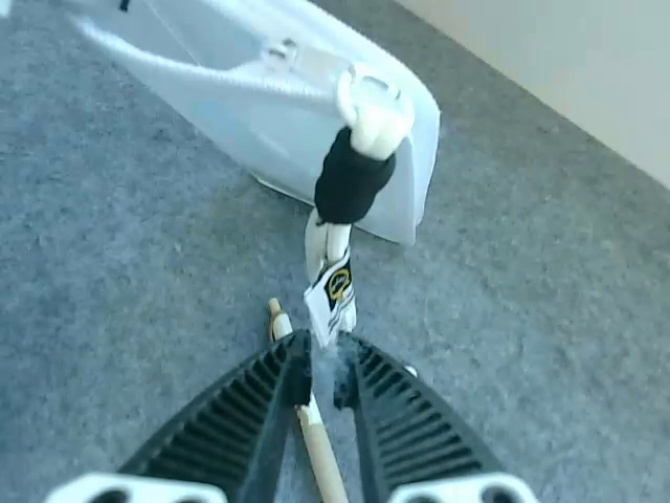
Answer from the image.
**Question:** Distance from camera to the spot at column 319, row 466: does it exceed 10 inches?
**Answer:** nope

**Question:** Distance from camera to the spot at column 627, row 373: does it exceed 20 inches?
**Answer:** nope

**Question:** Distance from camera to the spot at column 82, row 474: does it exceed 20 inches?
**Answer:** nope

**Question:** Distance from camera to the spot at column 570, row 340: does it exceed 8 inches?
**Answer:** yep

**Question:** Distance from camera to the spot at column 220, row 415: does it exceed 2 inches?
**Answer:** yep

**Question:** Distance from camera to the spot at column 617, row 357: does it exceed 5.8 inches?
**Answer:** yep

